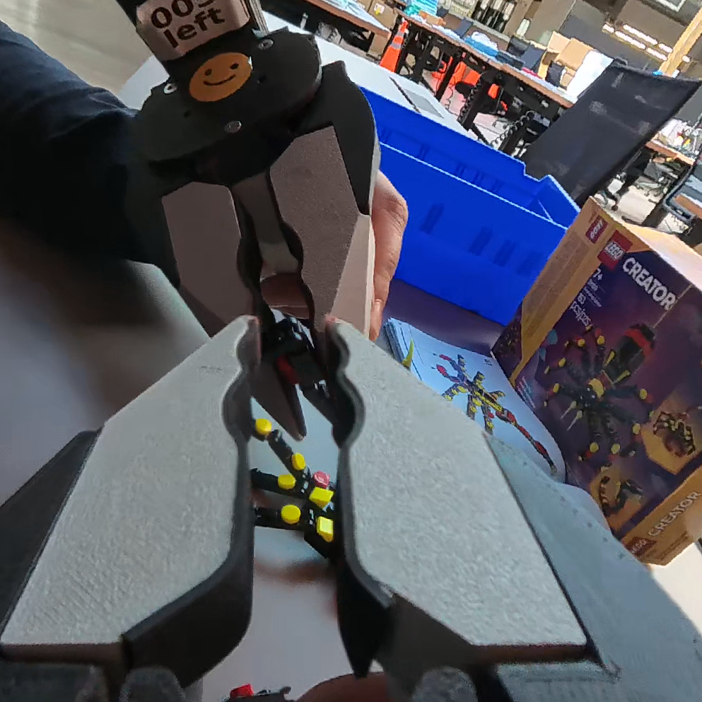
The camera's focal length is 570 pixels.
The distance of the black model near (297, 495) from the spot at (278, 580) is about 0.040 metres.
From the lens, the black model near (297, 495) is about 0.256 metres away.
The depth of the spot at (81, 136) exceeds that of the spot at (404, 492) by 0.231 metres.
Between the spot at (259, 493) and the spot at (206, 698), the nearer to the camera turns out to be the spot at (206, 698).
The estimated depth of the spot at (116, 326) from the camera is 0.308 metres.
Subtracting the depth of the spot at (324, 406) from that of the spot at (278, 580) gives 0.064 metres.
